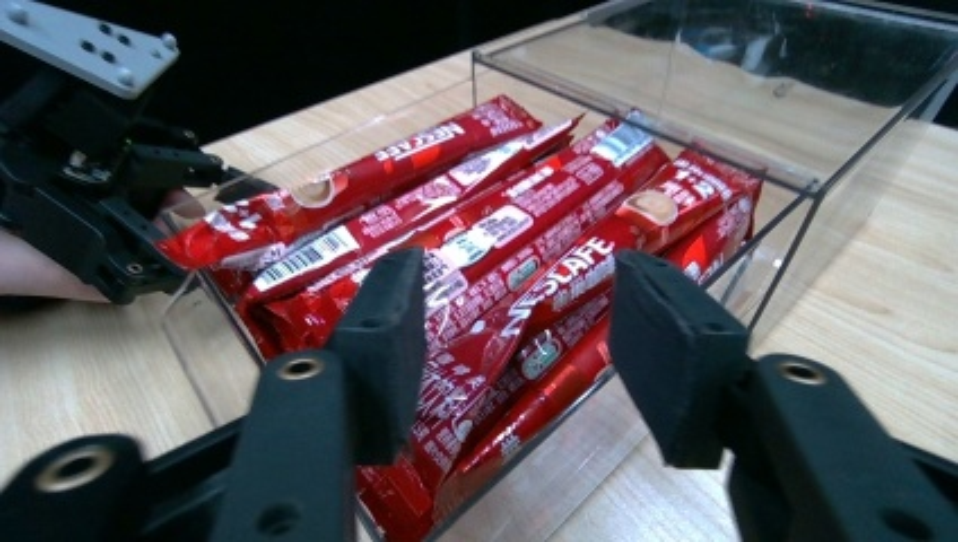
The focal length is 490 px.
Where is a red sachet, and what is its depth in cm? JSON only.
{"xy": [270, 220], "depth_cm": 15.4}
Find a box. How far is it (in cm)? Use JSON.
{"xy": [782, 84], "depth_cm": 29.9}
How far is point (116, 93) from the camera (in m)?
0.199
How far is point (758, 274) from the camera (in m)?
0.164
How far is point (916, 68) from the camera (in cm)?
24.7
